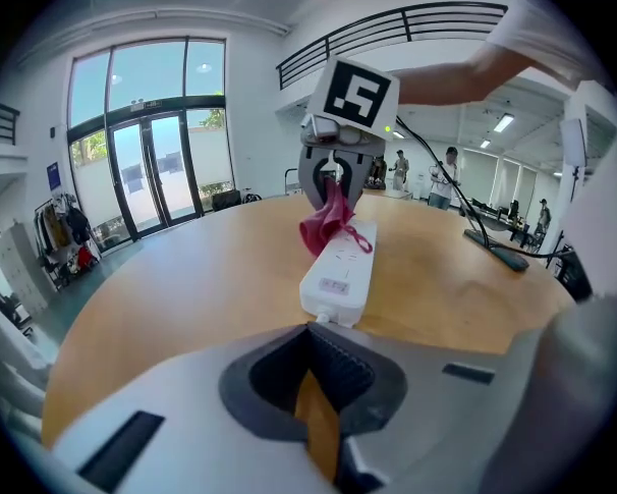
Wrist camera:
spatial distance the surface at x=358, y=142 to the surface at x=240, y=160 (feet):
12.6
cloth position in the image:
x=326, y=222
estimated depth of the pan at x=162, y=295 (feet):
can't see any pan
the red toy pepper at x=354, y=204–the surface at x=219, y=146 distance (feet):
not in view
